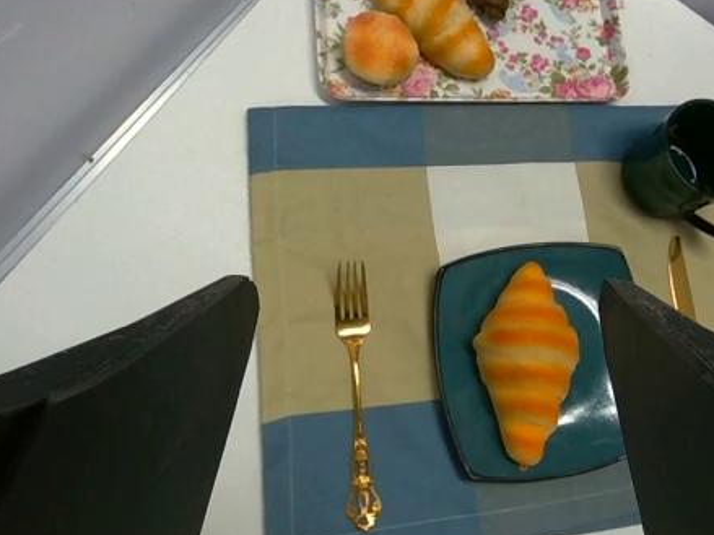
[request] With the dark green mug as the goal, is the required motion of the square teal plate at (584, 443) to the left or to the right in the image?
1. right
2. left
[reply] 1.
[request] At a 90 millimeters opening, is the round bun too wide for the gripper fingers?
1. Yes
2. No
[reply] 2.
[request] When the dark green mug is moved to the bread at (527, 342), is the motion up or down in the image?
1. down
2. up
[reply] 1.
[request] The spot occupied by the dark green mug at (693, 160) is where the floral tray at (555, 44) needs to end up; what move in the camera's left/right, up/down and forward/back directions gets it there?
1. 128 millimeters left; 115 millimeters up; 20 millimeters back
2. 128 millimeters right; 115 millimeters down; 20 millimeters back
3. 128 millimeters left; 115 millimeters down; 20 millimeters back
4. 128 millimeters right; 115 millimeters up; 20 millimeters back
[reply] 2.
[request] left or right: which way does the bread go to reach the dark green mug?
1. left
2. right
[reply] 2.
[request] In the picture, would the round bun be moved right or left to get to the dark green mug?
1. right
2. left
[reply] 1.
